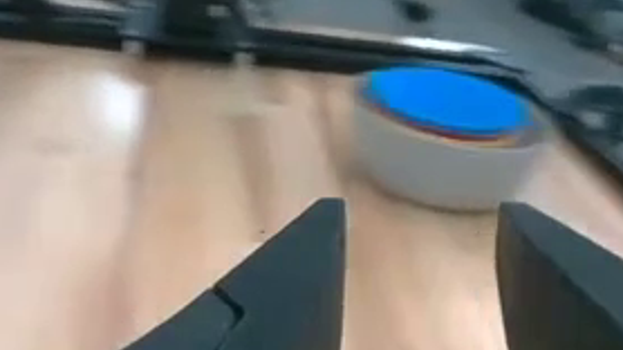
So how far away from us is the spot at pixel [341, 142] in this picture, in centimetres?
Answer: 61.0 cm
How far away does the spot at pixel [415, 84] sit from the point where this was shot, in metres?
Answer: 0.557 m
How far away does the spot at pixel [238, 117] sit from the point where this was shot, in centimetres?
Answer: 62.0 cm
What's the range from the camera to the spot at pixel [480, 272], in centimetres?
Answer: 46.3 cm
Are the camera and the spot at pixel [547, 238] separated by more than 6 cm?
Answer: Yes
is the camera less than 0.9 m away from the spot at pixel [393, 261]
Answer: Yes
